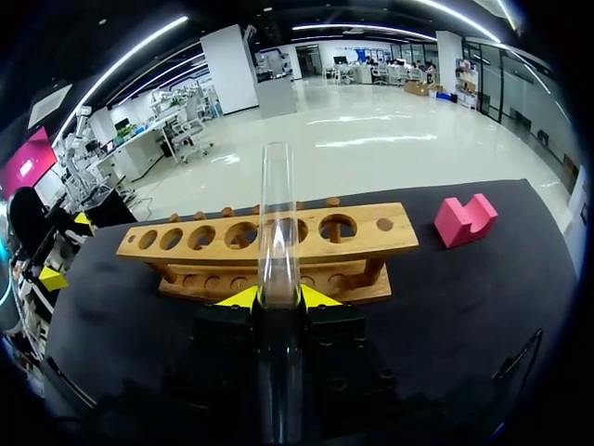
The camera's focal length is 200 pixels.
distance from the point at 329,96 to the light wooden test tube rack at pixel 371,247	16.0 ft
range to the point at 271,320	0.3 ft
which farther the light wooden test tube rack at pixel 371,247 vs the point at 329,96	The point at 329,96
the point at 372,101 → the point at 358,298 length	14.4 ft
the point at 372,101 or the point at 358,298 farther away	The point at 372,101
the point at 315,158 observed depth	6.5 ft
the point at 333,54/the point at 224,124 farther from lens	The point at 333,54
